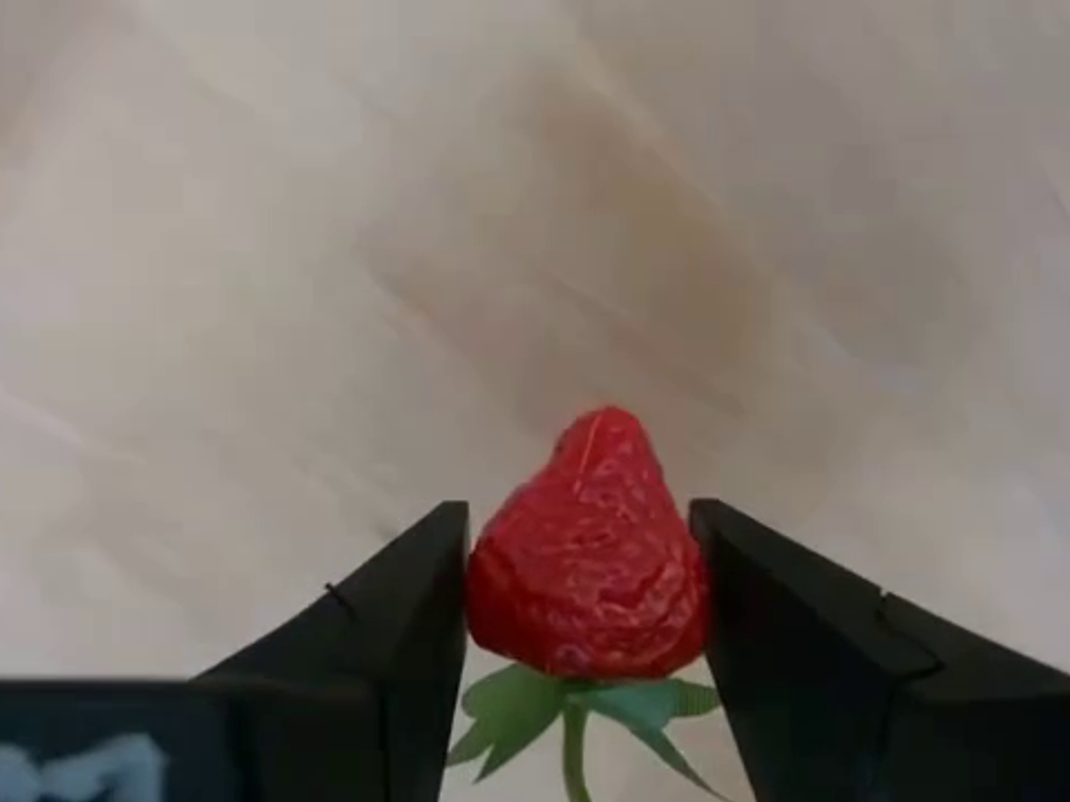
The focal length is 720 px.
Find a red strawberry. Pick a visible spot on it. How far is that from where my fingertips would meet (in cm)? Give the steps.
Where the fingertips would meet: pixel (578, 529), depth ≈ 10.9 cm
Red strawberry: pixel (586, 581), depth ≈ 8.2 cm
Forward = object depth - fingertip depth = 8.2 - 10.9 = -2.7 cm
Right of the fingertips ≈ -0.2 cm
Down from the fingertips ≈ 0.1 cm
Total distance = √(forward² + right² + down²) = √((-2.7)² + (-0.2)² + 0.1²) = 2.7 cm
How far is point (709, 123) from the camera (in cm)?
10.9
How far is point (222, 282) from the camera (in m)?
0.127
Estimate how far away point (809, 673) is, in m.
0.070
